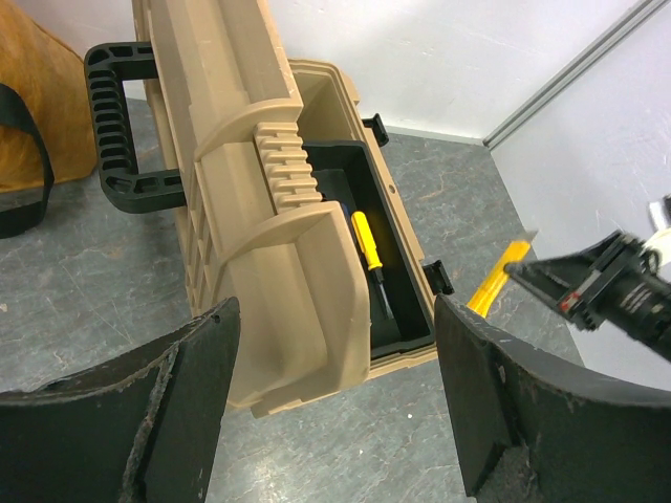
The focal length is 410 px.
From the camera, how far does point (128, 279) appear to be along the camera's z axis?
1.711 feet

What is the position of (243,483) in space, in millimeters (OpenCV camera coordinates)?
(-116, 273, 481)

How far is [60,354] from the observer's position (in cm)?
45.5

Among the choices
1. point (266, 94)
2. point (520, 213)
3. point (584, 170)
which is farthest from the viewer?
point (520, 213)

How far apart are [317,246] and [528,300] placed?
2.632ft

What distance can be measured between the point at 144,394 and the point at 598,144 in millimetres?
997

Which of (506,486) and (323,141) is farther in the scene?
(323,141)

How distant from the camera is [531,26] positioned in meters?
0.753

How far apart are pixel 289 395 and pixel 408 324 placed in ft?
1.126

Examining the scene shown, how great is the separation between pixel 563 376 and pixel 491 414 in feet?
0.074

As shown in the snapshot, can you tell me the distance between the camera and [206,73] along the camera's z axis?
20.7 centimetres

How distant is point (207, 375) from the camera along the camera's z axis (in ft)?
0.372

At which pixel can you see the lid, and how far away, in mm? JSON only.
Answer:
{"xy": [263, 210], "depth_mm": 183}

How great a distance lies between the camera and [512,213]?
965mm

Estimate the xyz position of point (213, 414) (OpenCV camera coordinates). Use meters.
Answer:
(-0.037, 0.047, 0.119)

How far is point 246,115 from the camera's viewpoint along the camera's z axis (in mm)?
180

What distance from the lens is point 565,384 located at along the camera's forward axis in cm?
7.1

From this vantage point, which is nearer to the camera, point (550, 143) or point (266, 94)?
point (266, 94)
